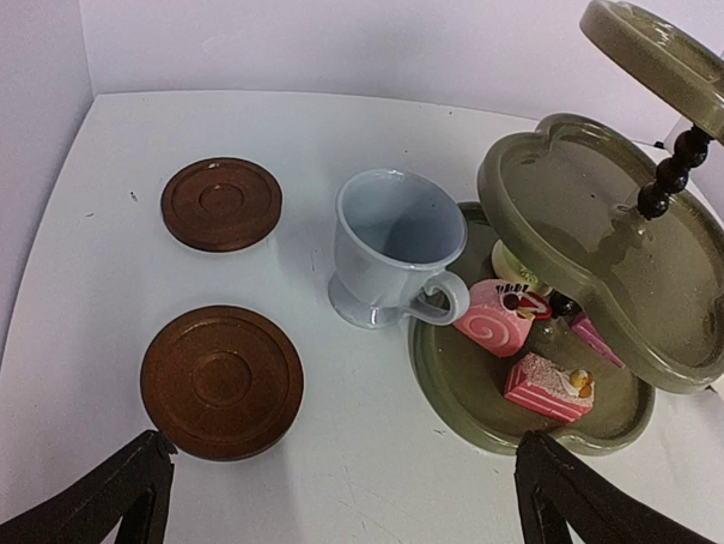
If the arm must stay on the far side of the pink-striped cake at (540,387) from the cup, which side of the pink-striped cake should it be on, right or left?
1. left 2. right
2
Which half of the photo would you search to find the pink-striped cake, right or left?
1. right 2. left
1
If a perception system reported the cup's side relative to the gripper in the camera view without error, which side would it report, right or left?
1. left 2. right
2
